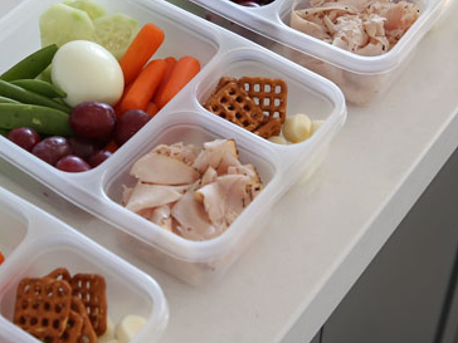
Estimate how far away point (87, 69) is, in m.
0.847
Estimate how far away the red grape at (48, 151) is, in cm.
81.5
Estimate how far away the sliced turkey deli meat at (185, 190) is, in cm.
78.5
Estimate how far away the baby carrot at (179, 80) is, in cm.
86.6
